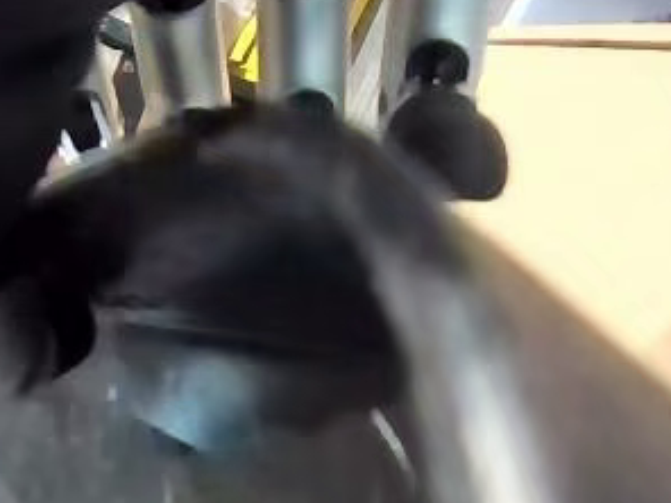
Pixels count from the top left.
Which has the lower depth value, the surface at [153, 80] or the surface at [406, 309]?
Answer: The surface at [406, 309], by the look of it.
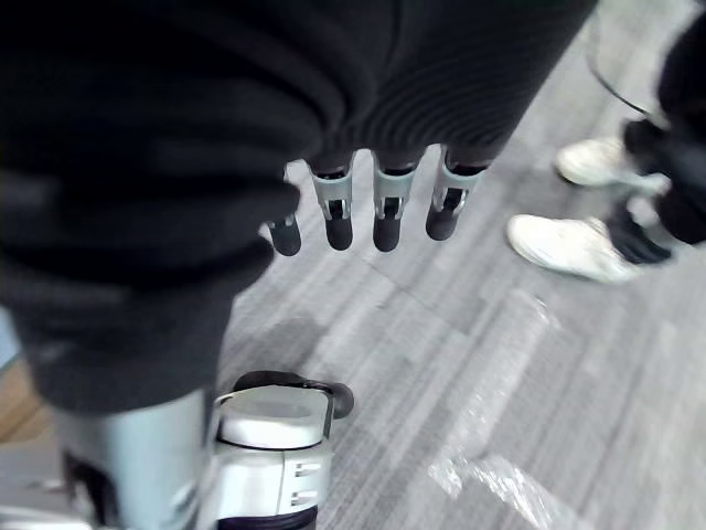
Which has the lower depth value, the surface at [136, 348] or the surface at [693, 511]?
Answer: The surface at [136, 348], by the look of it.
